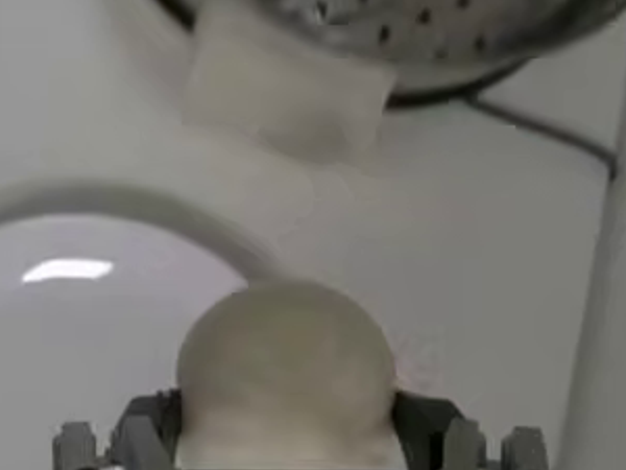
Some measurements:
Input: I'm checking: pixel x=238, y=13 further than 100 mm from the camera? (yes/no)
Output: Yes.
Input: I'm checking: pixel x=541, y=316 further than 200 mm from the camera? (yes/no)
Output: Yes.
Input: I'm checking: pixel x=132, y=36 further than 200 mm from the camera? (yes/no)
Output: Yes.
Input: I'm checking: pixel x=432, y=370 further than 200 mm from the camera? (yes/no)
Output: Yes.
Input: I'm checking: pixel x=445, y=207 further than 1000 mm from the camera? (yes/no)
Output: No.
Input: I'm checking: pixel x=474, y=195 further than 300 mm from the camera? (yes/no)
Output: Yes.
